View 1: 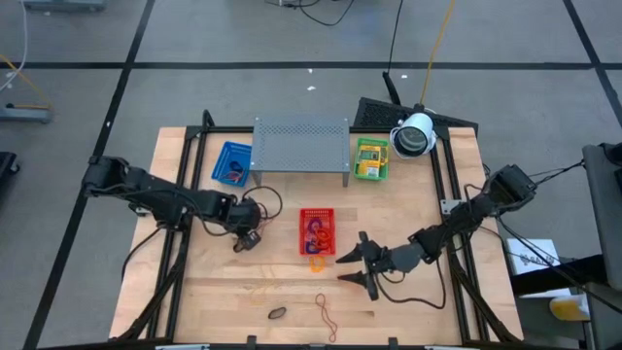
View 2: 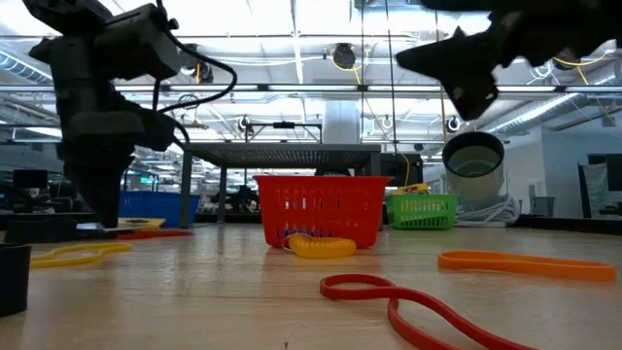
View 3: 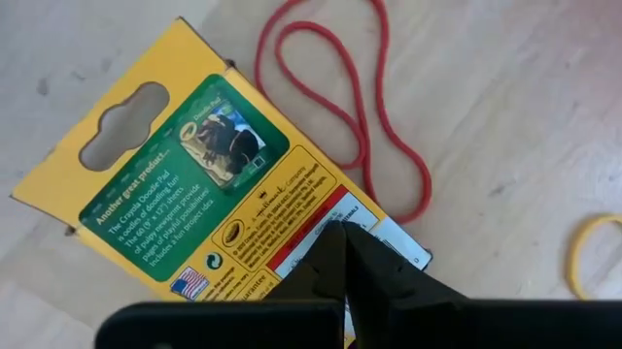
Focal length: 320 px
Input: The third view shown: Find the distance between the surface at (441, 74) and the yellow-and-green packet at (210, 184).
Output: 8.0 centimetres.
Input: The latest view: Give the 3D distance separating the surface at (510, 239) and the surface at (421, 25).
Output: 8.2 centimetres.
